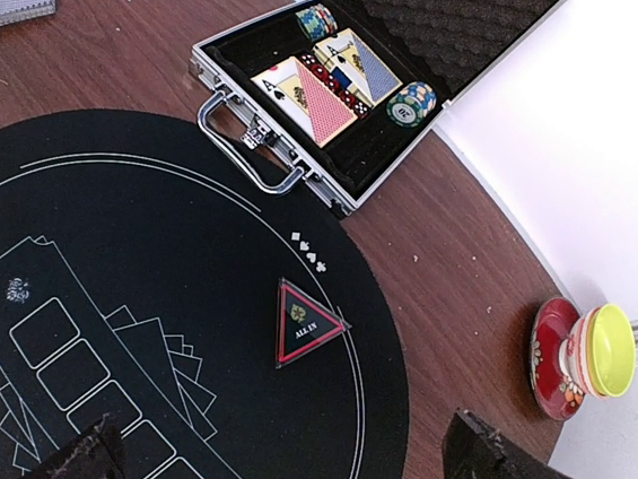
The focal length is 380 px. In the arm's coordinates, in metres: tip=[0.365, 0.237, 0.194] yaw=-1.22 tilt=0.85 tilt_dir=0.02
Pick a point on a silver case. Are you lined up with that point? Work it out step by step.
Silver case: at (303, 168)
Where the gripper would land, going straight down: (201, 405)
Offset right in the picture ≈ 0.070 m
Offset up in the picture ≈ 0.183 m
Picture right, in the arm's axes = (cos(yaw), sin(yaw)) = (cos(-1.22), sin(-1.22)) = (0.344, -0.939)
Picture up, in the arm's axes = (-sin(yaw), cos(yaw)) = (0.939, 0.344)
Move = offset right × picture right + offset up × picture up = 0.070 × (0.344, -0.939) + 0.183 × (0.939, 0.344) = (0.196, -0.003) m
Target = tip + move = (0.365, 0.237) + (0.196, -0.003) = (0.561, 0.234) m
Distance to move = √(0.196² + (-0.003)²) = 0.196 m
Lined up (within 0.02 m)? 0.196 ≥ 0.02, so no
